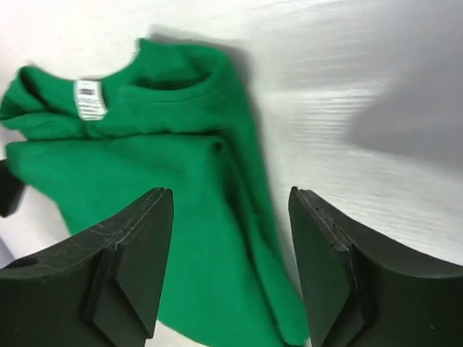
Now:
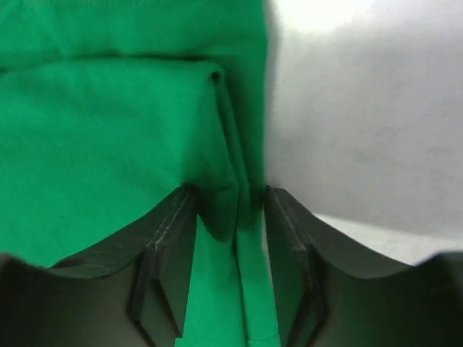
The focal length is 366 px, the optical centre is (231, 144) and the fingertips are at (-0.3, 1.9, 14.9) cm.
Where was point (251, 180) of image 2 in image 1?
[260, 212]
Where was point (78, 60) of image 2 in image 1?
[148, 135]
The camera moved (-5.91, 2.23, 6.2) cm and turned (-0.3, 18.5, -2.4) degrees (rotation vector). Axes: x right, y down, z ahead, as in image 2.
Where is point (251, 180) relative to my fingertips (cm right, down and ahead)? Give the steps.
Match in image 1: (260, 212)
Lens distortion: small
Corrected for the turn = (260, 212) rotated by (0.3, -18.5, 2.4) degrees = (137, 211)
Parallax in x = 137 - 251 = -114 px
Pixels from centre = 137 - 231 = -94 px
Depth = (focal length * move right - pixels from centre * move ahead) / parallax = (366 * (-5.91) - (-94) * 6.2) / (-114) = (-2163.06 - (-582.8)) / (-114) = -1580.26 / (-114) = 13.9 cm
Right of the camera = (x - centre x) * depth / focal length = (251 - 231) * 13.9 / 366 = 0.8 cm
Down from the camera = (y - centre y) * depth / focal length = (180 - 144) * 13.9 / 366 = 1.4 cm
From the fingertips = (right, down, depth) - fingertips = (0.8, 1.4, 13.9) - (-0.3, 1.9, 14.9) = (1.1, -0.5, -1.0) cm
Would closing now pinch that exact spot? maybe
